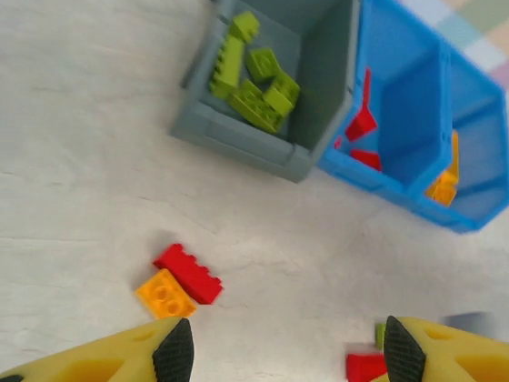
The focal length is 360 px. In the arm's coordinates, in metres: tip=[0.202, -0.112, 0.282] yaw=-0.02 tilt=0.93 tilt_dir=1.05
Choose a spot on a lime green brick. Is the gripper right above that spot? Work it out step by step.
Lime green brick: pixel (229, 61)
Spot straight below the gripper: (118, 325)
Offset right in the image ≈ 0.071 m
Offset up in the image ≈ 0.276 m
Image right, in the arm's axes = (cos(yaw), sin(yaw)) = (cos(-0.02), sin(-0.02)) = (1.000, -0.020)
Image up, in the arm's axes = (-sin(yaw), cos(yaw)) = (0.020, 1.000)
Move = offset right × image right + offset up × image up = 0.071 × (1.000, -0.020) + 0.276 × (0.020, 1.000) = (0.077, 0.275) m
New position = tip + move = (0.202, -0.112) + (0.077, 0.275) = (0.279, 0.163) m
Length of the move = √(0.077² + 0.275²) = 0.286 m
Lined up (within 0.02 m)? 0.286 ≥ 0.02, so no
